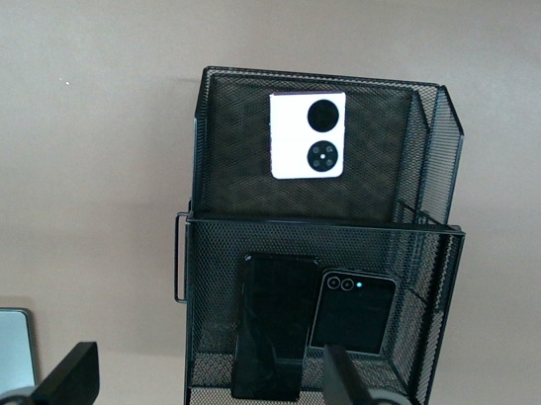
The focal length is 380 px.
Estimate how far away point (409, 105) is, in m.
0.46
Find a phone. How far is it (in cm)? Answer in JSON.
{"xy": [280, 284], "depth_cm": 36.3}
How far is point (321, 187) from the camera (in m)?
0.48
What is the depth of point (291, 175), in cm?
39.0
